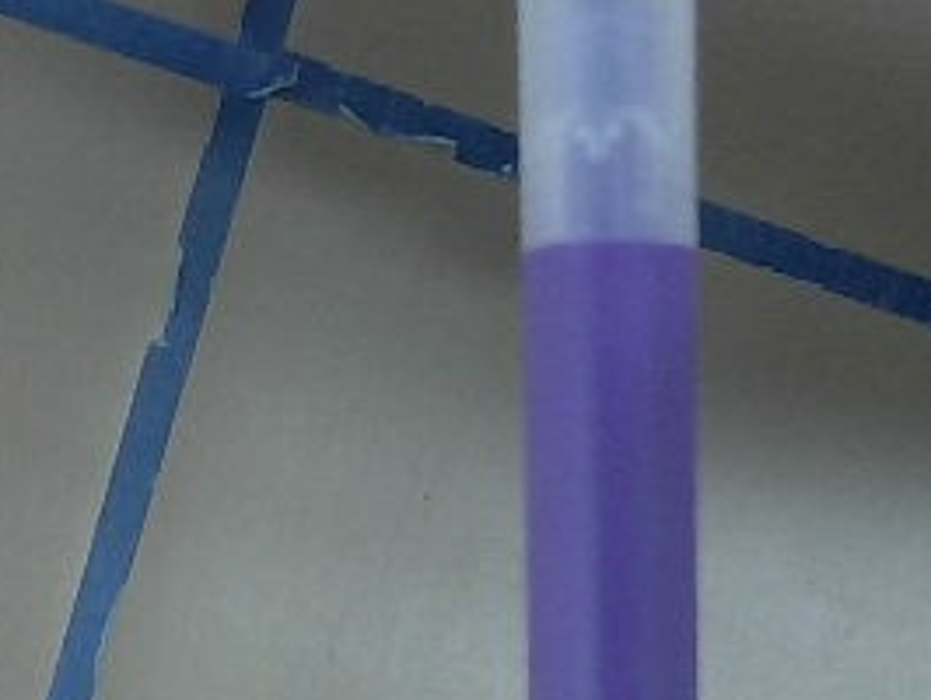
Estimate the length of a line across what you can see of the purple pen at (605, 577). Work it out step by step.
Actual size ≈ 1.5 cm
Endpoints: (530, 578), (694, 576)
Size in pixels = √((694 − 530)² + (578 − 576)²) = 164 px
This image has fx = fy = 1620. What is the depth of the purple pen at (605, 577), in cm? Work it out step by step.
Distance from the camera = focal length × actual size ÷ size in pixels = 1620 × 1.5 ÷ 164 = 14.8 cm
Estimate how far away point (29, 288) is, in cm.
35.4
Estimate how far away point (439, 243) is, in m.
0.36
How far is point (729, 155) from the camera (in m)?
0.35
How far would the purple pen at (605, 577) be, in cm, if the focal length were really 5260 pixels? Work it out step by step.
Distance from the camera = focal length × actual size ÷ size in pixels = 5260 × 1.5 ÷ 164 = 48.1 cm
